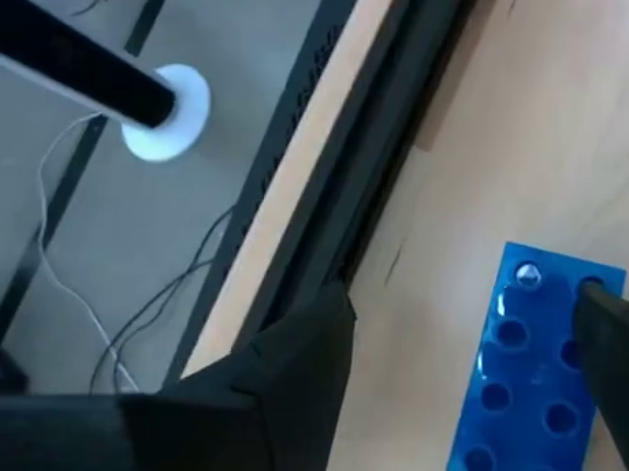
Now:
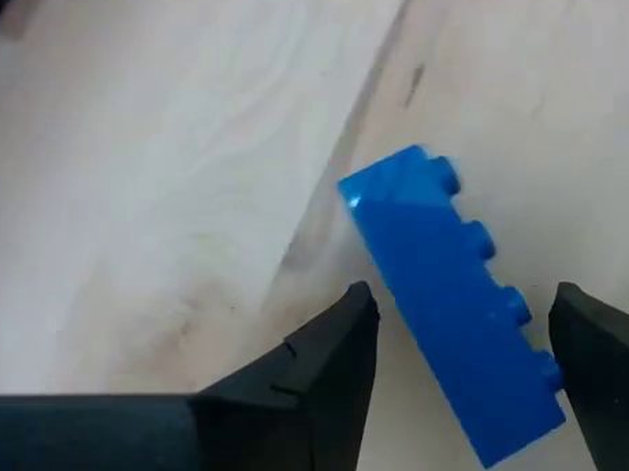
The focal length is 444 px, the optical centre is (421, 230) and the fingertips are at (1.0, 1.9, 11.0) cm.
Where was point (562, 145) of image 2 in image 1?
out of view
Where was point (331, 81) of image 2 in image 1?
out of view
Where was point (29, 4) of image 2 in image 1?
[435, 121]
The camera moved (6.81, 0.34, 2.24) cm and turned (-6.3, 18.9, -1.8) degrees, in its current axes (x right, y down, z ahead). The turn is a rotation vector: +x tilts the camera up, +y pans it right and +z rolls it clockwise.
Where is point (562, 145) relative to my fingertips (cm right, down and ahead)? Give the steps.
In image 1: out of view, so can't triangulate
Depth by eye ≈ 11.9 cm
Right of the camera = (x - centre x) * depth / focal length = (562 - 421) * 11.9 / 444 = 3.8 cm
Down from the camera = (y - centre y) * depth / focal length = (145 - 230) * 11.9 / 444 = -2.3 cm
Offset = (right, down, depth) - fingertips = (3.8, -2.3, 11.9) - (1.0, 1.9, 11.0) = (2.8, -4.2, 0.9) cm
If I closed now, would that point be between the fingertips? no
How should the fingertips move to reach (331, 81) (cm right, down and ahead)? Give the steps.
In image 1: out of view, so can't triangulate
Depth by eye ≈ 11.5 cm
Right of the camera = (x - centre x) * depth / focal length = (331 - 421) * 11.5 / 444 = -2.3 cm
Down from the camera = (y - centre y) * depth / focal length = (81 - 230) * 11.5 / 444 = -3.9 cm
Offset = (right, down, depth) - fingertips = (-2.3, -3.9, 11.5) - (1.0, 1.9, 11.0) = (-3.3, -5.8, 0.5) cm
If I closed now, would that point be between the fingertips? no
